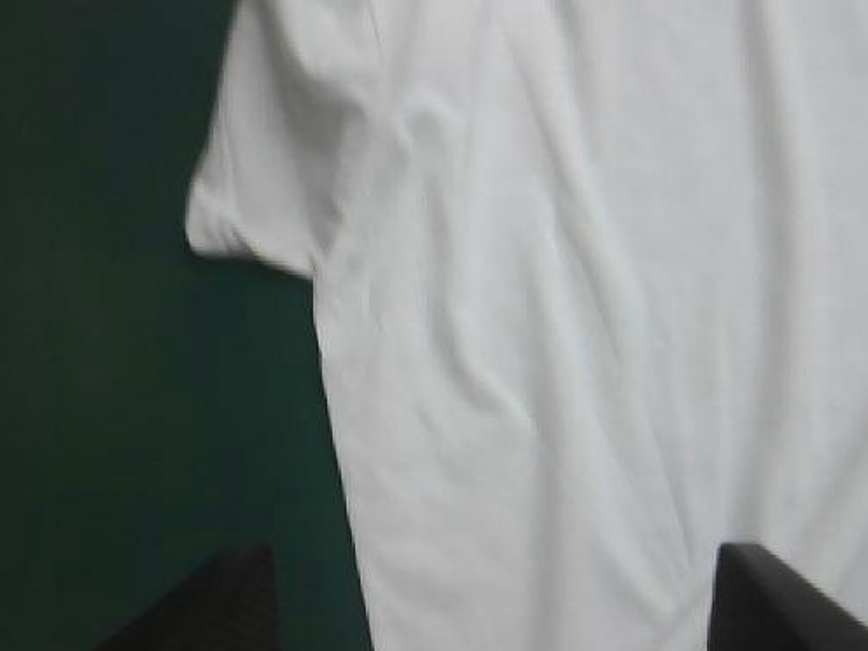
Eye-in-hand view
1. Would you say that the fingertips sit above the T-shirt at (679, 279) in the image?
no
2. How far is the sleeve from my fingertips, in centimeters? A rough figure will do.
30
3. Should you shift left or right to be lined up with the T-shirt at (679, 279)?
right
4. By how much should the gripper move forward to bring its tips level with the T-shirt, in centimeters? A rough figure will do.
26
